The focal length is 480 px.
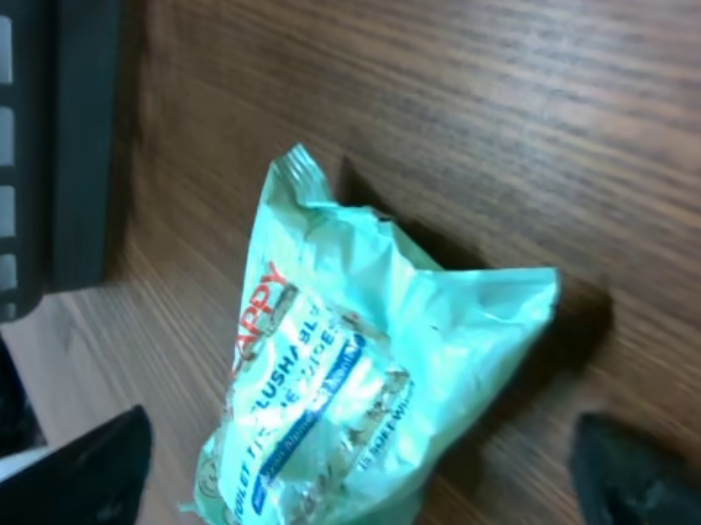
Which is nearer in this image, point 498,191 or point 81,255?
point 498,191

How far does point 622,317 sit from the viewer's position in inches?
3.50

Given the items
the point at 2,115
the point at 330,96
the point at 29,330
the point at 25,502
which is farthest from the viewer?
the point at 29,330

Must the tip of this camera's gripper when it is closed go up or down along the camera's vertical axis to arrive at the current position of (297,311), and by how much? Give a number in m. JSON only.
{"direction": "up", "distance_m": 0.023}

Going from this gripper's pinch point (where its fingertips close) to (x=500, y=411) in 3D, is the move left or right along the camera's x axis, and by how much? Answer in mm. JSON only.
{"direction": "right", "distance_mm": 33}

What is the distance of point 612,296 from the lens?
90mm

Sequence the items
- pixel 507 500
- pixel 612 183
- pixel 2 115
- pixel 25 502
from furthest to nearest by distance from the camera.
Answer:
pixel 2 115
pixel 507 500
pixel 612 183
pixel 25 502

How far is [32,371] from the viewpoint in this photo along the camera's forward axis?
45.8 cm

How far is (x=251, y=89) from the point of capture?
0.535 feet

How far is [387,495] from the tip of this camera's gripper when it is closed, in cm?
1.5

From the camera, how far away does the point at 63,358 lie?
1.218ft

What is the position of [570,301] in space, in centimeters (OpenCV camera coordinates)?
(4.5, 0.8, 9.5)

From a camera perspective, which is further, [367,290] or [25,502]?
[367,290]

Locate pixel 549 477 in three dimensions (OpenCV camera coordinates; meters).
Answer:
(0.044, 0.047, 0.102)

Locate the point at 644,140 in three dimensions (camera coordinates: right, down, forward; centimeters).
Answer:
(5.3, -2.2, 8.3)

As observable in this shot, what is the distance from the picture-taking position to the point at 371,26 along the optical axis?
124mm

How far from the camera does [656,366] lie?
86 mm

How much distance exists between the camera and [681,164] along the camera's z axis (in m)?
0.080

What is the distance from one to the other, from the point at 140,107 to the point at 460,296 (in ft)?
0.649

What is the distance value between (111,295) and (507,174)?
0.824ft

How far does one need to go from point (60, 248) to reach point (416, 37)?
228 millimetres

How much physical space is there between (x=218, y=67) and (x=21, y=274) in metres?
0.159

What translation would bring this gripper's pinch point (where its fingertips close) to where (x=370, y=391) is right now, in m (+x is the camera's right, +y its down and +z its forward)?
(0.002, -0.007, 0.006)

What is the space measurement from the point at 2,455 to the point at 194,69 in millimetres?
2507

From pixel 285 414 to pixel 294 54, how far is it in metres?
0.106

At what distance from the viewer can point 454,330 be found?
91 mm

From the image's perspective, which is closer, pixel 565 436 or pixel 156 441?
pixel 565 436
